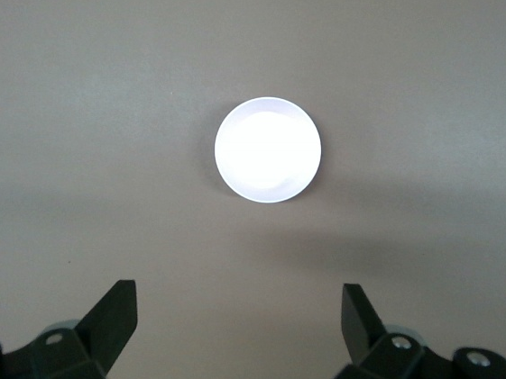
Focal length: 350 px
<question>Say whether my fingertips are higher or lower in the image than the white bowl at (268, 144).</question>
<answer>lower</answer>
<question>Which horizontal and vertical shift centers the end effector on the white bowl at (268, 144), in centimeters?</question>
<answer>right by 2, up by 7</answer>
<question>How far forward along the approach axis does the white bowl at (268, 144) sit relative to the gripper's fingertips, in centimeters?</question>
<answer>28</answer>
